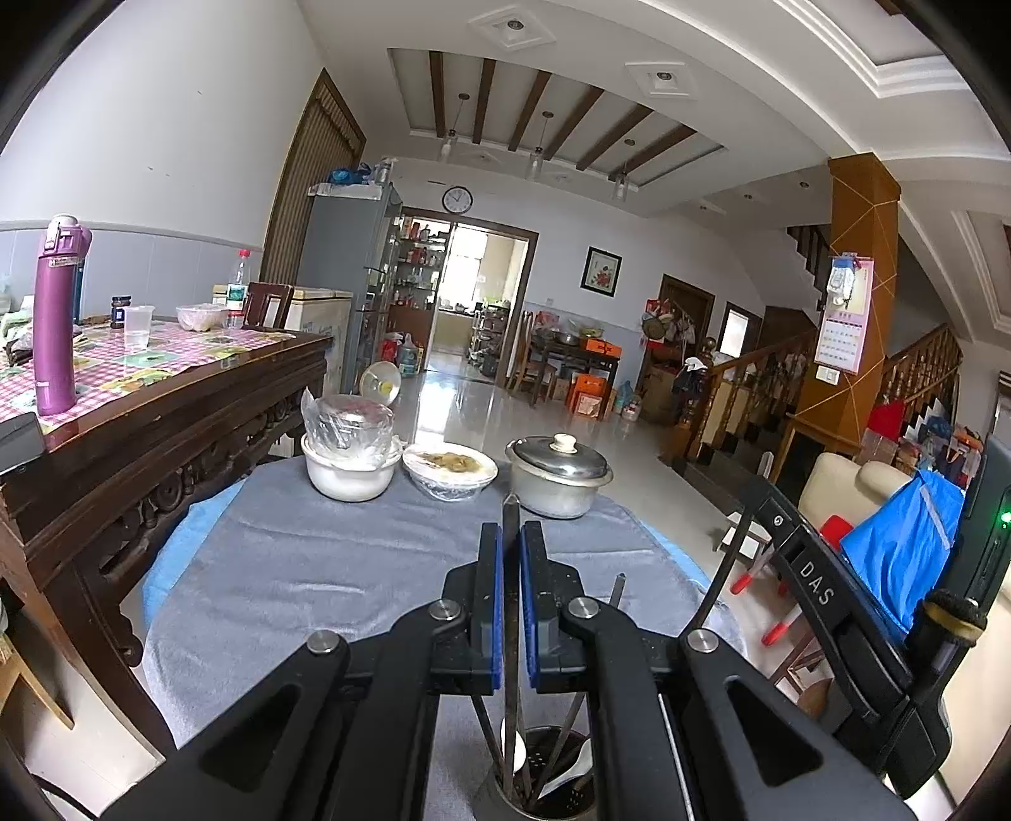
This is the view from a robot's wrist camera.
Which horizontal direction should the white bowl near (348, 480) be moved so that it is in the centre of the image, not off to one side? right
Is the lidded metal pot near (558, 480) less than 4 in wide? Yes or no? No.
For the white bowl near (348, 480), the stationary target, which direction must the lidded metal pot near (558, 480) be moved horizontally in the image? left
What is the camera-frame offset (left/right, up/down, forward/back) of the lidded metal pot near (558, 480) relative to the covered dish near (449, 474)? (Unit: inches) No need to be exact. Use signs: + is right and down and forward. +8, +0, -3
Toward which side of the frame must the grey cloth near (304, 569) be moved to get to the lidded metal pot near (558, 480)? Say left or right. right
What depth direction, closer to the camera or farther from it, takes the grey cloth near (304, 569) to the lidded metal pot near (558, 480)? farther
